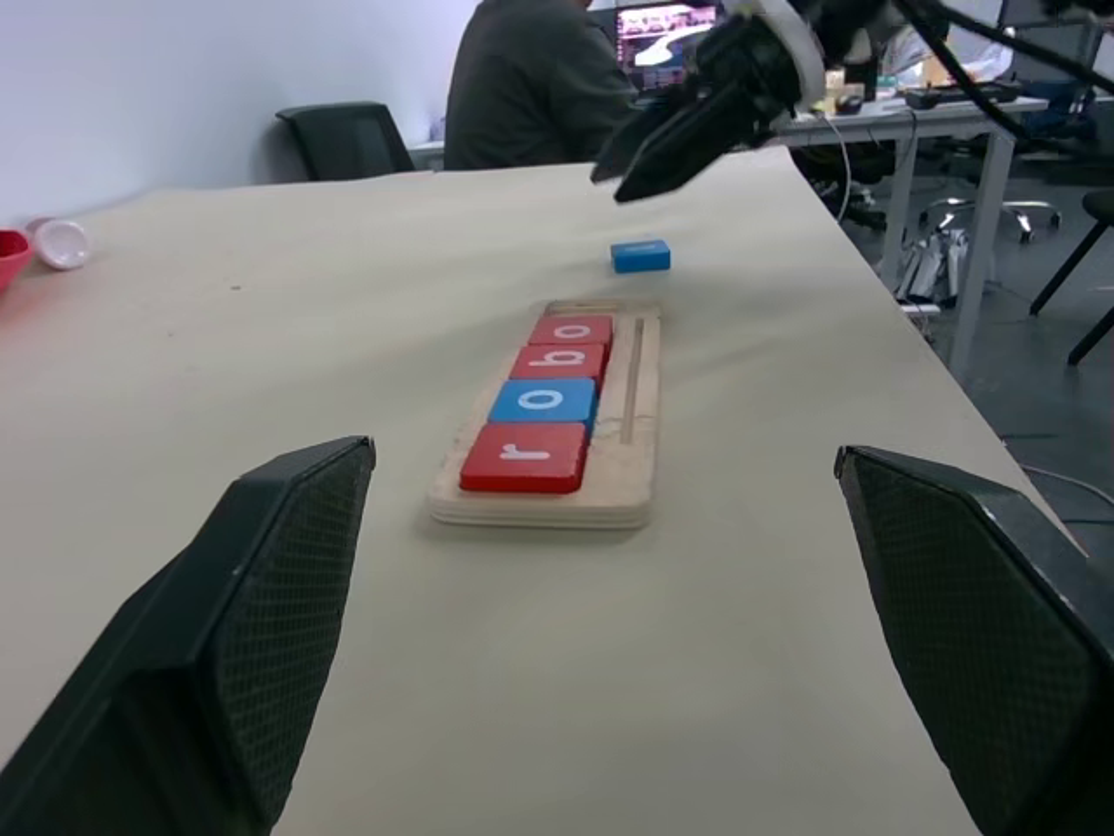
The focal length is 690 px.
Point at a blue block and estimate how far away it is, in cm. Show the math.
Position in the image: (639, 256)
Endpoints: (613, 259), (671, 254)
Size in pixels = √((671 - 613)² + (259 - 254)²) = 58 px
Real size ≈ 3.0 cm
Distance from the camera = focal length × real size / size in pixels = 690 × 3.0 / 58 = 35.7 cm
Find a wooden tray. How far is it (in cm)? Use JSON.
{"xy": [613, 497], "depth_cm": 17.1}
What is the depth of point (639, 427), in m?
0.200
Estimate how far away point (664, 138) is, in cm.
30.5
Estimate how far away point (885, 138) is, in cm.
120.1
